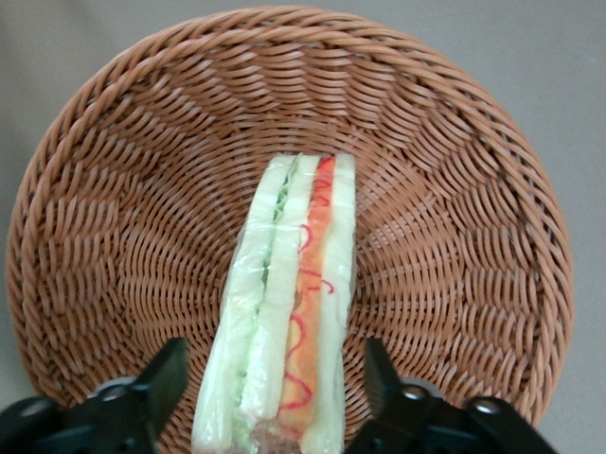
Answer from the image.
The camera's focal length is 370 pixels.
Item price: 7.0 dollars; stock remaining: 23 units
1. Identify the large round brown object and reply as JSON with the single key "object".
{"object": "basket"}
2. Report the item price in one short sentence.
The item price is 7.0 dollars.
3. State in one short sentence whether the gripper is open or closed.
The gripper is open.
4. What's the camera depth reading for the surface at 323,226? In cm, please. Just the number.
16.4
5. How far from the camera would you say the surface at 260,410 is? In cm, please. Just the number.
11.5
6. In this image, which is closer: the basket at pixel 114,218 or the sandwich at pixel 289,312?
sandwich
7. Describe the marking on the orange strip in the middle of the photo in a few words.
Red squiggly lines
